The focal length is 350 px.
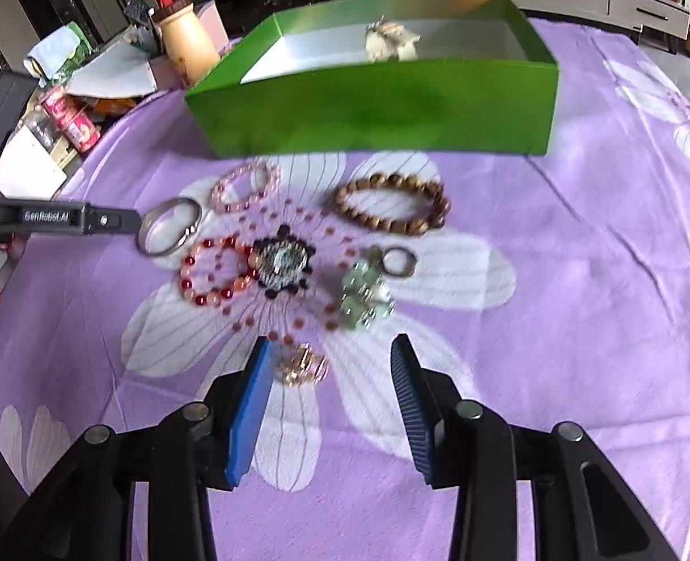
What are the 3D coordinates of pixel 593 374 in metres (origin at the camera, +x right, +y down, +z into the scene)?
(0.122, 0.048, 0.136)

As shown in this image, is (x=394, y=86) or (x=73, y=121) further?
(x=73, y=121)

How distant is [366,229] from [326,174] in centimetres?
6.4

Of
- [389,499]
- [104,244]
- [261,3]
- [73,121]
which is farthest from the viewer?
[261,3]

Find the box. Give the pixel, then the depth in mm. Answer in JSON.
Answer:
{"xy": [373, 113], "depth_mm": 218}

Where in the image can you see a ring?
[399, 261]

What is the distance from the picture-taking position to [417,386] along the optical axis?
0.302ft

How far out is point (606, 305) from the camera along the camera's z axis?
150mm

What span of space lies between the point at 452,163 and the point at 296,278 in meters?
0.134

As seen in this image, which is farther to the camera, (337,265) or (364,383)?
(337,265)

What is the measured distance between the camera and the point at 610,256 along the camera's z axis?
6.40 inches

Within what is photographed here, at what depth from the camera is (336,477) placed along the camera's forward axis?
142mm

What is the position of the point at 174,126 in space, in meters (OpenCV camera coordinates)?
(-0.210, -0.187, 0.362)

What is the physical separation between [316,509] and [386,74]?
240 mm

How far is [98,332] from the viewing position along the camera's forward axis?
21.5 cm

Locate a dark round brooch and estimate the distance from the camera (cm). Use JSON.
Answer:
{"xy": [282, 261], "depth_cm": 21.3}

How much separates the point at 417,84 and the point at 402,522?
237 millimetres

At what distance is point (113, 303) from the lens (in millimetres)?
227

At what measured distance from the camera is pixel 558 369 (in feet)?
0.468

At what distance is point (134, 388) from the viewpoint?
0.607 ft
